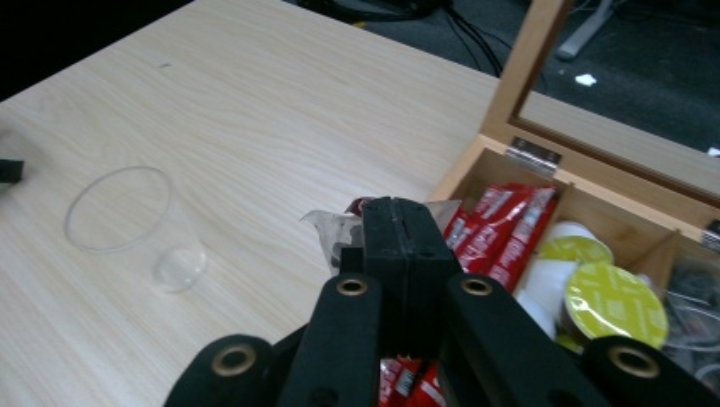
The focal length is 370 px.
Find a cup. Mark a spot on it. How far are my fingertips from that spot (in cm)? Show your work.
Where the fingertips would meet: pixel (388, 224), depth ≈ 11.2 cm
Cup: pixel (126, 221), depth ≈ 28.8 cm
Ahead = object depth − fingertip depth = 28.8 − 11.2 = 17.6 cm
Right of the fingertips ≈ -19.1 cm
Down from the fingertips ≈ 0.8 cm
Total distance = √(ahead² + right² + down²) = √(17.6² + (-19.1)² + 0.8²) = 26.0 cm
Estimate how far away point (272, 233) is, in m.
0.338
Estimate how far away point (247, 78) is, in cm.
47.4
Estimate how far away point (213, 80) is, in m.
0.475
